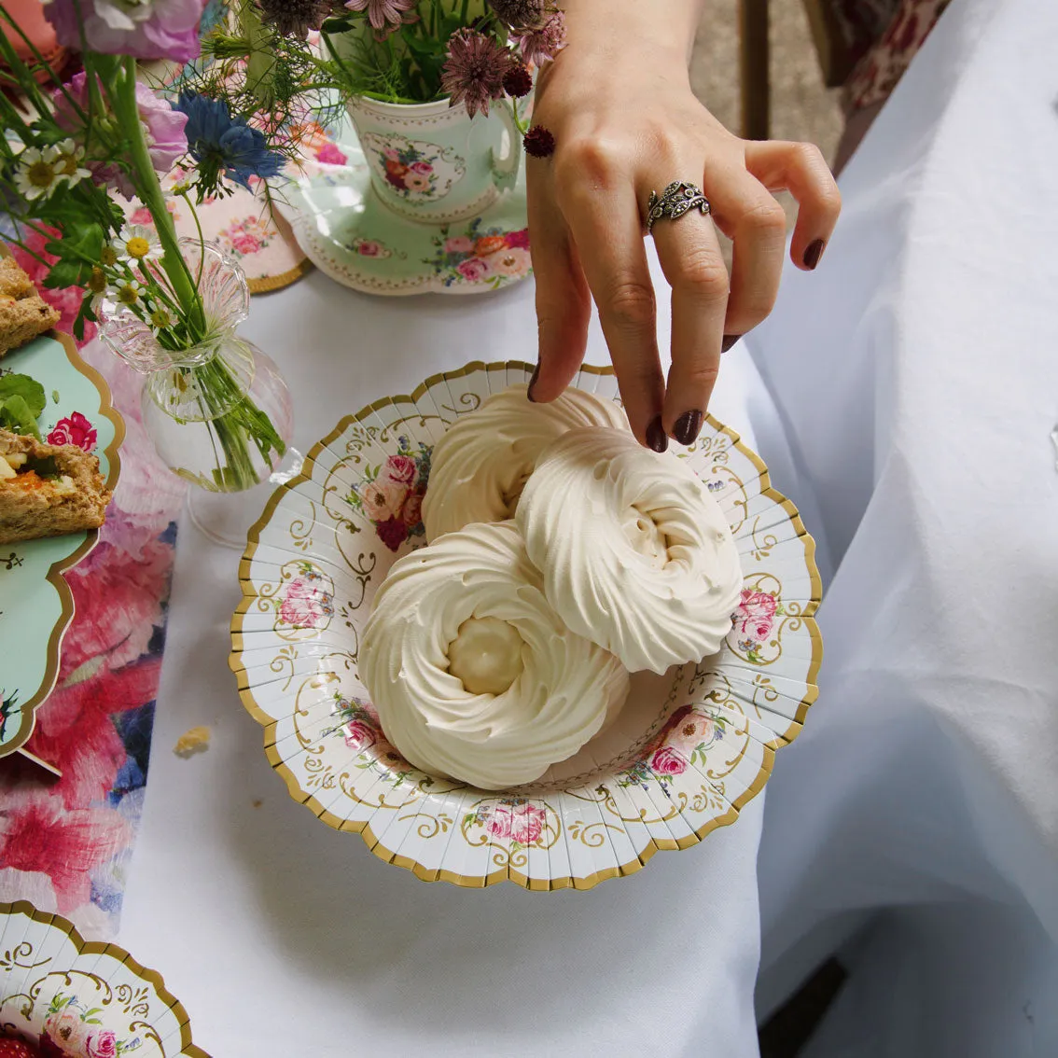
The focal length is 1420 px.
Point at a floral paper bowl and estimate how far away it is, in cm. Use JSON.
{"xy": [582, 795], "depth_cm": 42.5}
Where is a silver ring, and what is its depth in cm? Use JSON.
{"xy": [675, 203], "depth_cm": 42.5}
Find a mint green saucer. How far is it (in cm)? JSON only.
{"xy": [401, 240], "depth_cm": 56.0}
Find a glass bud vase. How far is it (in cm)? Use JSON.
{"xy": [210, 394], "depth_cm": 46.1}
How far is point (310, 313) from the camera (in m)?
0.552
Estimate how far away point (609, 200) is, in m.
0.434
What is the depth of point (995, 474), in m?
0.461
